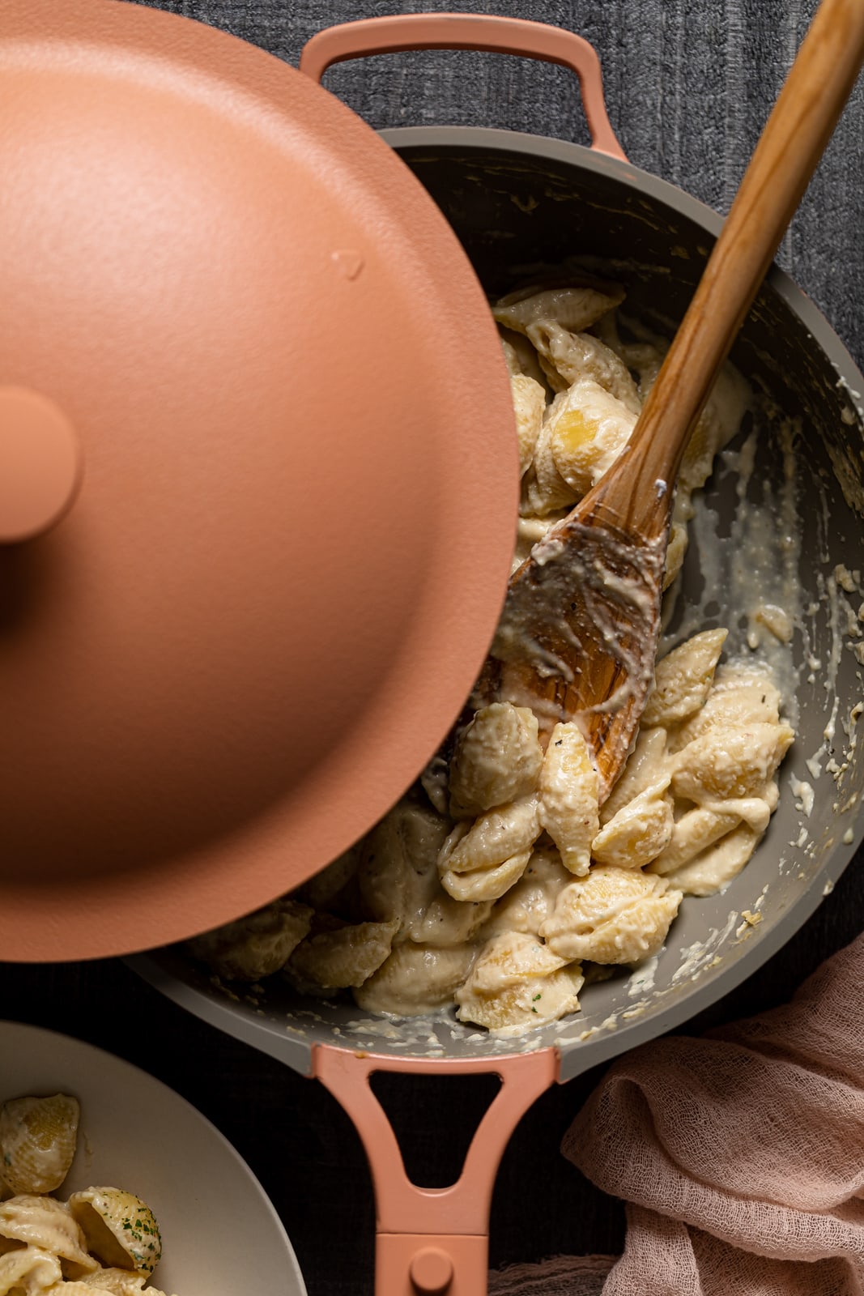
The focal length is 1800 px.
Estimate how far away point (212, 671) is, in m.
0.414
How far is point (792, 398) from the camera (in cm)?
56.3
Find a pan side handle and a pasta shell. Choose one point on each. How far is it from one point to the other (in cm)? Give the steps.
Pan side handle: pixel (470, 39), depth ≈ 50.4 cm
Pasta shell: pixel (118, 1228), depth ≈ 55.0 cm
Difference in the image plane ≈ 36.4 cm
Depth difference = 55.0 - 50.4 = 4.6 cm
Total distance = sqrt(difference in the image plane^2 + depth difference^2) = sqrt(36.4^2 + 4.6^2) = 36.7 cm
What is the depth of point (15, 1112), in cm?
55.6
